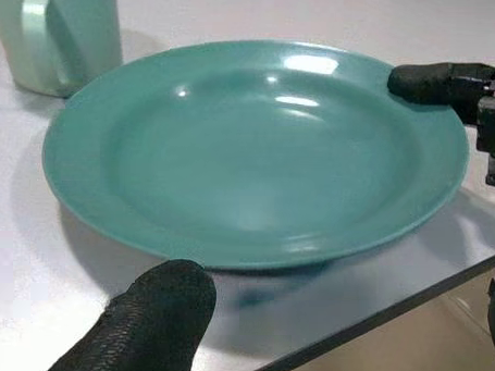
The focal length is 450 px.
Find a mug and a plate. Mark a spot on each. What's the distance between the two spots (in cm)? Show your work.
Mug: pixel (59, 31), depth ≈ 26.0 cm
Plate: pixel (230, 155), depth ≈ 26.5 cm
Difference across the image ≈ 12.3 cm
Depth difference = 26.5 - 26.0 = 0.5 cm
Distance = √(difference across the image² + depth difference²) = √(12.3² + 0.5²) = 12.3 cm
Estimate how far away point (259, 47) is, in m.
0.309
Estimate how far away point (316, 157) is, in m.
0.272
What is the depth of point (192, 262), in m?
0.096
